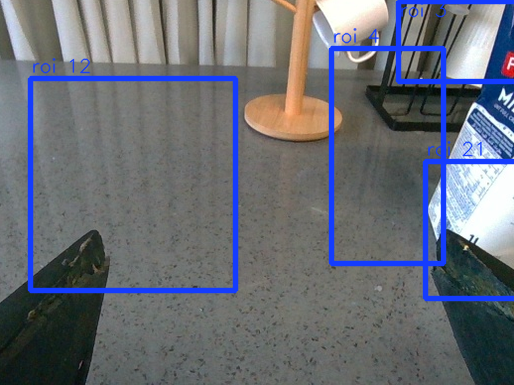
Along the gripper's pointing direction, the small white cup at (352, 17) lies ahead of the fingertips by 36.9 cm.
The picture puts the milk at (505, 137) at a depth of 25.8 cm.
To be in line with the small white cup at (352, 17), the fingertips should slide 12.8 cm right.
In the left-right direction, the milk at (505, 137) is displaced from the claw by 17.4 cm right.
